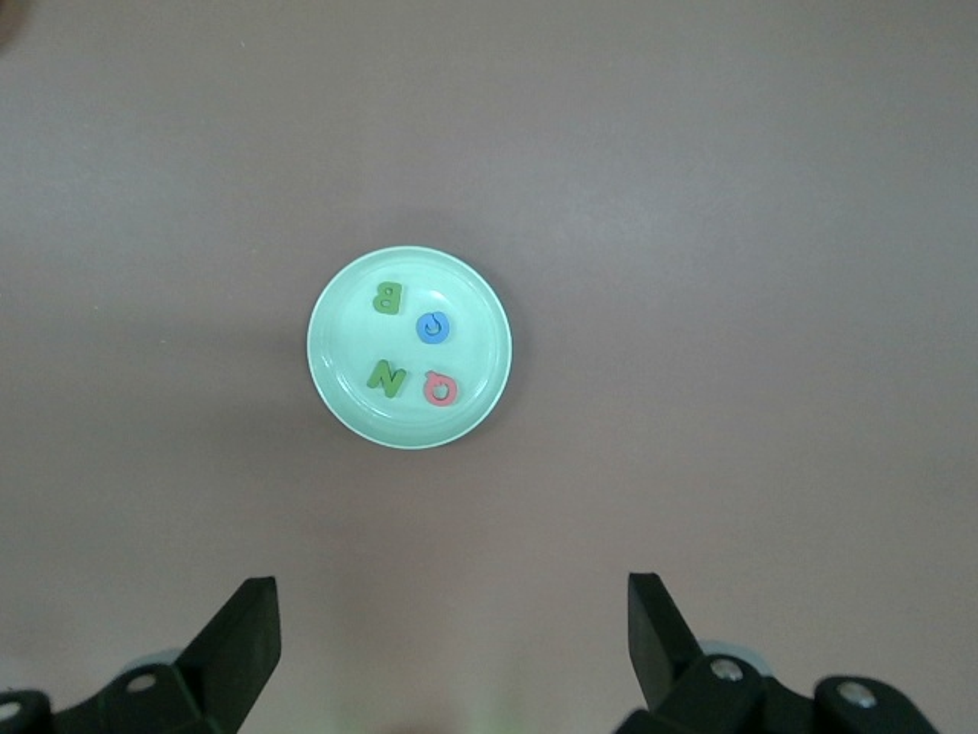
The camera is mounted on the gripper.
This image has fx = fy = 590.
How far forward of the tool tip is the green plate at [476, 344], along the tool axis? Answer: 43.7 centimeters ahead.
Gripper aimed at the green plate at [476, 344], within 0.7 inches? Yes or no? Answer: no
